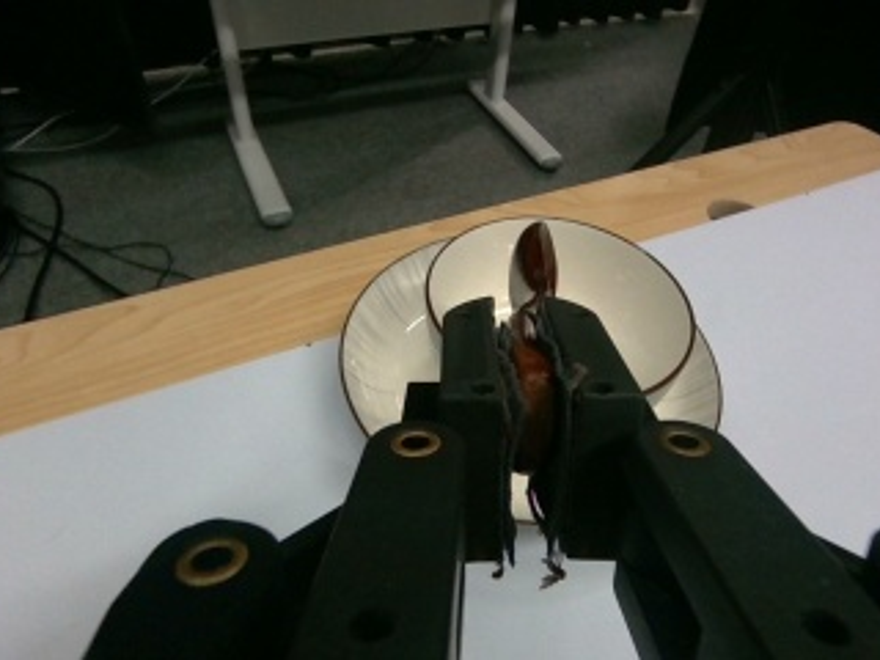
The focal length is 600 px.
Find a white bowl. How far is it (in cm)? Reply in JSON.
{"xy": [614, 281], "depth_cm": 28.5}
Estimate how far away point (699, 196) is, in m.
0.485
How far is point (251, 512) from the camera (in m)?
0.253
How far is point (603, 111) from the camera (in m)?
1.851
